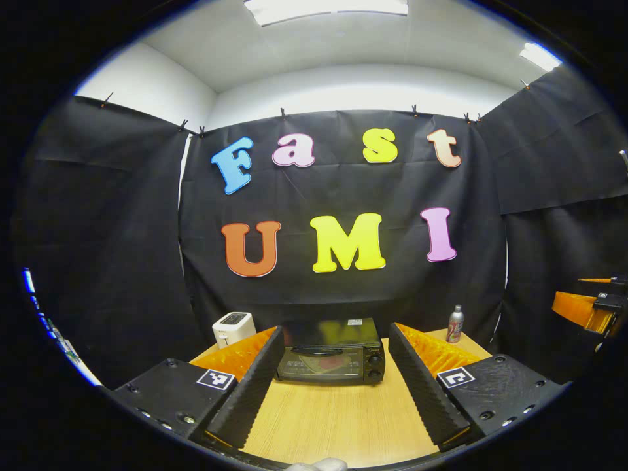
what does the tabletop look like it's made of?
It looks like light-colored wood.
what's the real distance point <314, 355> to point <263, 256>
62.3 centimetres
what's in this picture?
A fisheye view past an open gripper of a table with a black oven, a white toaster-like appliance and a small bottle or can, in front of black curtains with colorful letters spelling "Fast UMI".
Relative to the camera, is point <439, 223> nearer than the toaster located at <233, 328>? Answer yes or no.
No.
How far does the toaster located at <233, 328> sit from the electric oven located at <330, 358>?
Best guess: 39.5 centimetres.
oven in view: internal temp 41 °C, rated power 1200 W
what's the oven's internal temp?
The oven's internal temp is 41 °C.
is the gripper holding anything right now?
No, the jaws are open with nothing between them.
